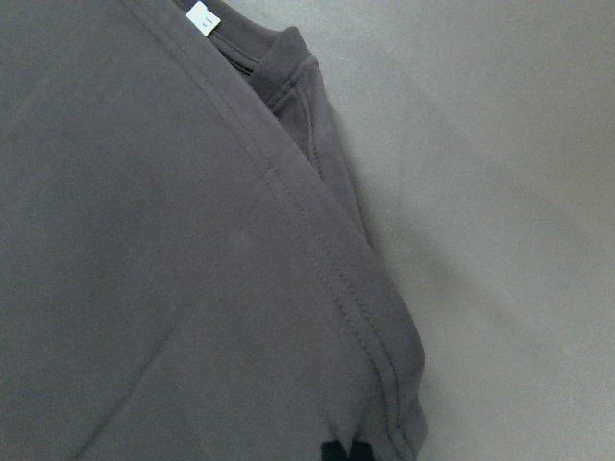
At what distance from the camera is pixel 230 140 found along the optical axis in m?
0.204

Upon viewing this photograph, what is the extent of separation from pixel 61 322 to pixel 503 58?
25.0 centimetres

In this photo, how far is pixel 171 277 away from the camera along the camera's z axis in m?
0.201

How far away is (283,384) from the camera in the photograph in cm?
17.5

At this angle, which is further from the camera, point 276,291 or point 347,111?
point 347,111

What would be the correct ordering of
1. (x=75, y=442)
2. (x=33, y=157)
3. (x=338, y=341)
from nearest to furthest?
(x=338, y=341) → (x=75, y=442) → (x=33, y=157)

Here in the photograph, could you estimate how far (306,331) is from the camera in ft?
0.569

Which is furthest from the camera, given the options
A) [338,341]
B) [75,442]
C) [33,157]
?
[33,157]

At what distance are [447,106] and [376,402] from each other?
0.145 metres

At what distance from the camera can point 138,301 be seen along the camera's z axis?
8.06 inches

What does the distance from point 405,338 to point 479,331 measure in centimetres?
7.1

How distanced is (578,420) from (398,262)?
0.111 m

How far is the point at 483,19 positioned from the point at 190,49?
0.146m

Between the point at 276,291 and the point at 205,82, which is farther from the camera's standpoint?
the point at 205,82

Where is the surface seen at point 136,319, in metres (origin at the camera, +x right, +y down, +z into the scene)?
(-0.078, 0.041, 0.203)

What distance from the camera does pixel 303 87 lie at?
22.7 cm

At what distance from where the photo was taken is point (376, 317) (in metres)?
0.164

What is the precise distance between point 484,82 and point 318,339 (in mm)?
150

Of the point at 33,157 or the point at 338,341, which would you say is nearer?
the point at 338,341

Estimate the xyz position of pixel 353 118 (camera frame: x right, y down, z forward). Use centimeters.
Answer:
(2.3, -5.7, 22.9)

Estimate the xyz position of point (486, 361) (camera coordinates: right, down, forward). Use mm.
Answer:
(86, 64, 215)

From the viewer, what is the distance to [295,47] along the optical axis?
22.9 centimetres

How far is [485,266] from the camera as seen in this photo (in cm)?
21.6
